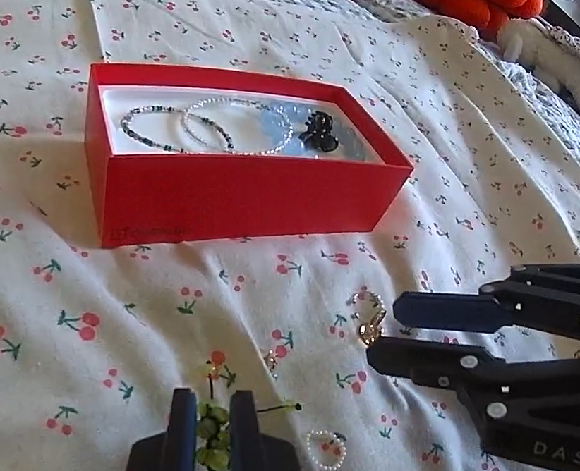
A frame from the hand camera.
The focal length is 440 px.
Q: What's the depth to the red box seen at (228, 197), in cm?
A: The camera is 21.2 centimetres from the red box seen at (228, 197).
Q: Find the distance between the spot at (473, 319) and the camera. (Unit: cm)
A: 19.0 centimetres.
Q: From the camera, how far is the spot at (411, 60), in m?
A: That's 0.535 metres.
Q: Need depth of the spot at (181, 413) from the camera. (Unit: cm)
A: The camera is 9.9 centimetres from the spot at (181, 413).
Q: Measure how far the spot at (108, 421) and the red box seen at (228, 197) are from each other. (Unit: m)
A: Just about 0.119 metres.
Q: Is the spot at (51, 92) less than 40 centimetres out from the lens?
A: Yes.
